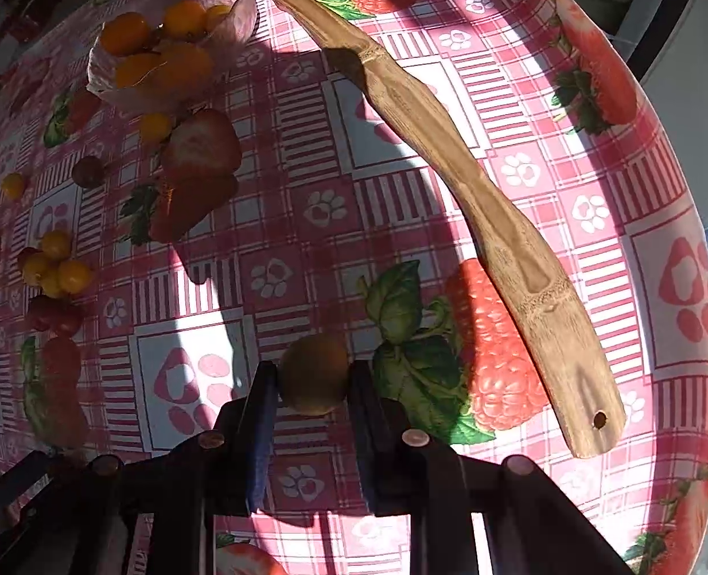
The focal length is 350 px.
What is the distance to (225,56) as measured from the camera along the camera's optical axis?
16.0cm

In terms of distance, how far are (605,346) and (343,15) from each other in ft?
0.788

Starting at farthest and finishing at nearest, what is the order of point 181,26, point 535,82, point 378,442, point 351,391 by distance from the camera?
point 181,26 > point 535,82 > point 351,391 > point 378,442

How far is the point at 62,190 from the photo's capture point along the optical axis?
19.0cm

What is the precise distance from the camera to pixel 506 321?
0.468 feet

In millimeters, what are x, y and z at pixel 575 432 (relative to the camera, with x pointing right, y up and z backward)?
(98, -61, -122)

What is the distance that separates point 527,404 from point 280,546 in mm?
131

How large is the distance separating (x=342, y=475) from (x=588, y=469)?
0.386 ft

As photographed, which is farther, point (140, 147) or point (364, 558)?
point (140, 147)

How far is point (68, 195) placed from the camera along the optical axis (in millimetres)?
188

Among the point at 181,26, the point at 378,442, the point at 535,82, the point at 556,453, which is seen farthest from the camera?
the point at 181,26

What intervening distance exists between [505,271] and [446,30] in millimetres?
153

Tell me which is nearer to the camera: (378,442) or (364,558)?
(378,442)

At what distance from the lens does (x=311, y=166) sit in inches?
6.49

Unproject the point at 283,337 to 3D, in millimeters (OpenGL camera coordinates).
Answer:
(-31, -22, -152)

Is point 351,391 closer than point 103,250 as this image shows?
Yes

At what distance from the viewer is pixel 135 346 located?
0.160 meters

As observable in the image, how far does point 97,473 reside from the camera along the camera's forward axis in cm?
5.4

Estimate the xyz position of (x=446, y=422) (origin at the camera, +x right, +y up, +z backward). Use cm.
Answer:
(4.0, -5.6, -13.8)

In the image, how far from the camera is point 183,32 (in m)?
0.173

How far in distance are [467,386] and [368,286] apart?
0.199ft

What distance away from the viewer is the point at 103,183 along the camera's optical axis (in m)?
0.184

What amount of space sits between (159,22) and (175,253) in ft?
0.601
